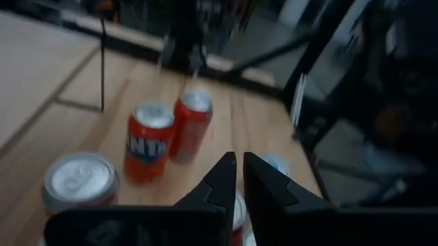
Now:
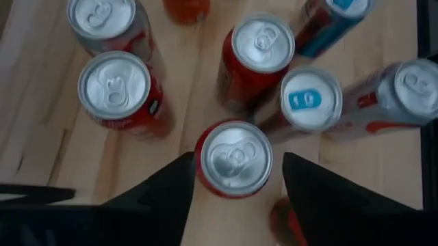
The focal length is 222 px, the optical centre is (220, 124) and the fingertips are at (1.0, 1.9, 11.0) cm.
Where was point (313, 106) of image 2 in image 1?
out of view
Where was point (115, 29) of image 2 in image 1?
[88, 193]
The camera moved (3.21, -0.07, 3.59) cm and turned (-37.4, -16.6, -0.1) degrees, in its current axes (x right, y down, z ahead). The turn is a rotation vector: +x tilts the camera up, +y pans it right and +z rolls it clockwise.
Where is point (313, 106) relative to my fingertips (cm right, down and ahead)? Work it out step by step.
Match in image 1: out of view, so can't triangulate
Estimated depth ≈ 16.8 cm
Right of the camera = (x − centre x) × depth / focal length = (313 − 220) × 16.8 / 222 = 7.0 cm
Down from the camera = (y − centre y) × depth / focal length = (106 − 124) × 16.8 / 222 = -1.4 cm
Offset = (right, down, depth) − fingertips = (7.0, -1.4, 16.8) − (1.0, 1.9, 11.0) = (6.0, -3.3, 5.8) cm
Between the fingers? no
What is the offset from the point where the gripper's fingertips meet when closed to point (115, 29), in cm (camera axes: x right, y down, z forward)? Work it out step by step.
Match in image 1: (88, 193)
Lens distortion: small
With the camera's turn undone = (88, 193) rotated by (37.4, 16.6, 0.1) degrees = (164, 42)
Disparity in x = 164 − 115 = 49 px
Pixels from centre = 164 − 220 = -56 px
Depth = (focal length × move right − pixels from centre × move ahead) / disparity = (222 × 3.21 − (-56) × 3.59) / 49 = (712.62 − (-201.04)) / 49 = 913.66 / 49 = 18.6 cm
Right of the camera ≈ -9.0 cm
Down from the camera ≈ -8.2 cm
Offset = (right, down, depth) − fingertips = (-9.0, -8.2, 18.6) − (1.0, 1.9, 11.0) = (-10.0, -10.1, 7.6) cm
Between the fingers? no
